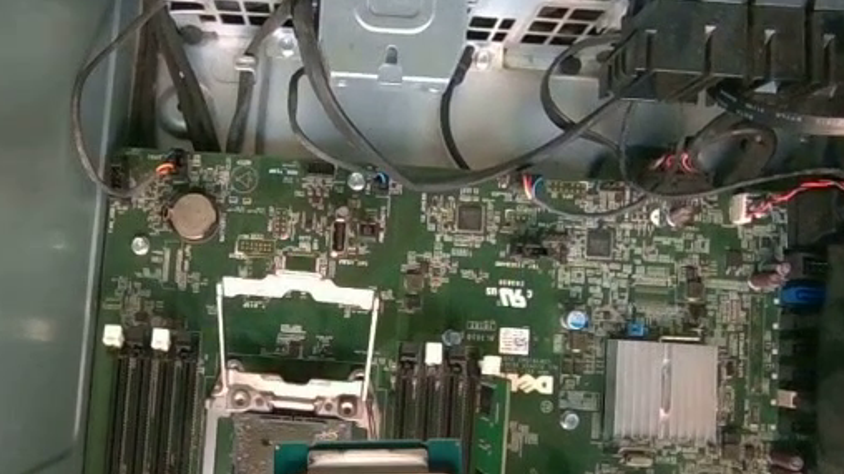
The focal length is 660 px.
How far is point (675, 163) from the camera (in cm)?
28.4
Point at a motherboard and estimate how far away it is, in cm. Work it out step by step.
Position in the image: (289, 301)
Edges: (93, 368), (780, 399)
Span in pixels = sqrt((780 - 93)^2 + (399 - 368)^2) = 688 px
Actual span: about 30.2 cm
Depth = focal length * actual span / span in pixels = 660 * 30.2 / 688 = 29.0 cm
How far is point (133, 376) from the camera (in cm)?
28.8
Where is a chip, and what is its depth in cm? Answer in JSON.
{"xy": [598, 237], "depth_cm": 29.3}
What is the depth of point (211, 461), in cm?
28.6
